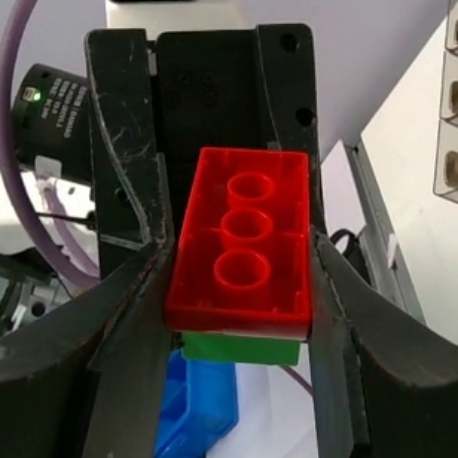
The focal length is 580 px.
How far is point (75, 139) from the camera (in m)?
0.291
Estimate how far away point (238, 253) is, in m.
0.133
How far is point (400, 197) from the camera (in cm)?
69.9
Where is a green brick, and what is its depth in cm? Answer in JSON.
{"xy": [202, 345], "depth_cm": 14.3}
